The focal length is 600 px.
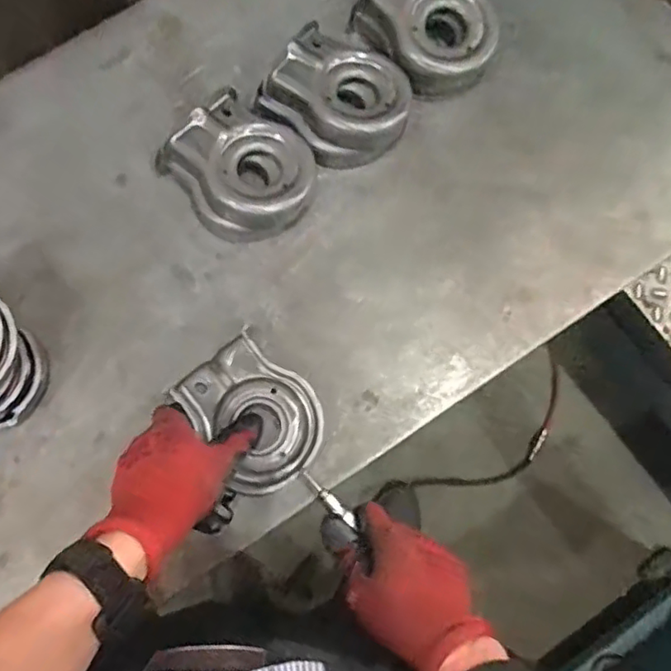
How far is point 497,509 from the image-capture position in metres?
1.205

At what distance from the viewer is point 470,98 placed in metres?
0.589

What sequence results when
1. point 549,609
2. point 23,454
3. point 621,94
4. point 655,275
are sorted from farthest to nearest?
point 549,609 > point 655,275 > point 621,94 > point 23,454

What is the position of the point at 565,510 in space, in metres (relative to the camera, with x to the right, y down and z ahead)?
(0.468, 0.355, 1.228)

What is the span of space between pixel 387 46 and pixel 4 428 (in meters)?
0.479

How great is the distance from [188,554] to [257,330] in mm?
193

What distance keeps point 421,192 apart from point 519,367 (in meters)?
0.826

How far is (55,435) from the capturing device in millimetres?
515

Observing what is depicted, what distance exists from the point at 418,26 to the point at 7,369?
1.513 ft

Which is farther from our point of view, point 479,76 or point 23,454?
point 479,76

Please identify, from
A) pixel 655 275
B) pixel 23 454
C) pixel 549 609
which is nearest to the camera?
pixel 23 454

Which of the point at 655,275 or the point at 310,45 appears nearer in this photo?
the point at 310,45

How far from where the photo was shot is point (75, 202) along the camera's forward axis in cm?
57.6

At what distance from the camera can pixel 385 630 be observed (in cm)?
40.0

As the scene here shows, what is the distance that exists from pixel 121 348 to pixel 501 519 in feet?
3.015

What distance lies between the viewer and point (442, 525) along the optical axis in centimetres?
118.9

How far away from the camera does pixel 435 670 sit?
1.234 feet

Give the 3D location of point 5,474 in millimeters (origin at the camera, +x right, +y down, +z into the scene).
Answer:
(-277, 117, 507)

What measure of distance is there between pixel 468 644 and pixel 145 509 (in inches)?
9.00

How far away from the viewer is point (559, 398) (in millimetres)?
1246

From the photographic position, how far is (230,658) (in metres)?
0.372

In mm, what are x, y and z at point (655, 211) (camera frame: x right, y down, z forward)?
(293, -114, 552)
